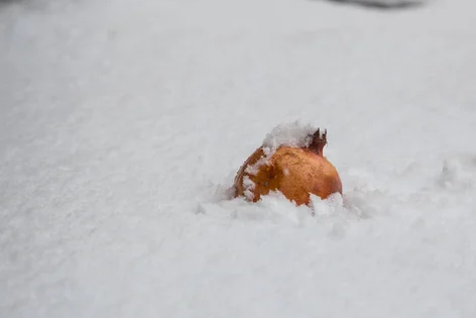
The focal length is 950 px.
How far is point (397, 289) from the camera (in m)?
0.647
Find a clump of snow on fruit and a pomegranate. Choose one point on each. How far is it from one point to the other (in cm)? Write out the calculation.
Clump of snow on fruit: at (276, 141), depth ≈ 75.7 cm
Pomegranate: at (288, 169), depth ≈ 73.3 cm
Offset in the image plane ≈ 2.4 cm
Depth offset = 75.7 − 73.3 = 2.4 cm
Straight-line distance = √(offset in the image plane² + depth offset²) = √(2.4² + 2.4²) = 3.4 cm
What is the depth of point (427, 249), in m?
0.691
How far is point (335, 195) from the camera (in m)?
0.745
